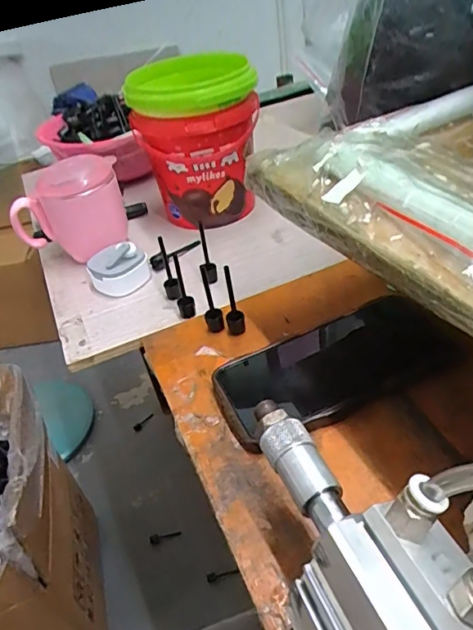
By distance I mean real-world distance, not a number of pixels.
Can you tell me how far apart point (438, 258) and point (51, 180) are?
1.287ft

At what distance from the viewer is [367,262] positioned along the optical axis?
253 millimetres

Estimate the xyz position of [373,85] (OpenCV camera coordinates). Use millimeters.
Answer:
(115, -193, 419)

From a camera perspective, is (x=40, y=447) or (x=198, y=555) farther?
(x=198, y=555)

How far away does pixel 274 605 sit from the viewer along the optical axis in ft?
0.82

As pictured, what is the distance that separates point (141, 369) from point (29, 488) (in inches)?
31.00

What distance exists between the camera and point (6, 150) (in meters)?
1.52

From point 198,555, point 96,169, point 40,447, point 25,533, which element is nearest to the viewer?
point 96,169

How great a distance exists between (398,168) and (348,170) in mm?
28

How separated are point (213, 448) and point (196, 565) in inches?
31.66

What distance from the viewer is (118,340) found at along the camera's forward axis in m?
0.43

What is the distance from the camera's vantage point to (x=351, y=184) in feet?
0.92

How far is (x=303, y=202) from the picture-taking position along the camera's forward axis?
29.2 cm

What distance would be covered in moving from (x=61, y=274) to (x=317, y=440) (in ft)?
1.10

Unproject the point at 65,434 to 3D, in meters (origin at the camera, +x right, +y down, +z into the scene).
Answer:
(-0.430, 0.301, 1.250)

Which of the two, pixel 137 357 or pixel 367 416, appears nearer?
pixel 367 416

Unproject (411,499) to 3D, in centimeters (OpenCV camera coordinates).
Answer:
(6.1, 6.4, 17.3)

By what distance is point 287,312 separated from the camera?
1.376 ft

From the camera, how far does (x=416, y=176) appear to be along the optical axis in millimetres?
261

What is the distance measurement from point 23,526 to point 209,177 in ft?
1.58

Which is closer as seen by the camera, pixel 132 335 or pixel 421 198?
pixel 421 198

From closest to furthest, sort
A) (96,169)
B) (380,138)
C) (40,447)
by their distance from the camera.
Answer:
(380,138)
(96,169)
(40,447)

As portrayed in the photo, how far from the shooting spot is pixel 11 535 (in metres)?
0.61
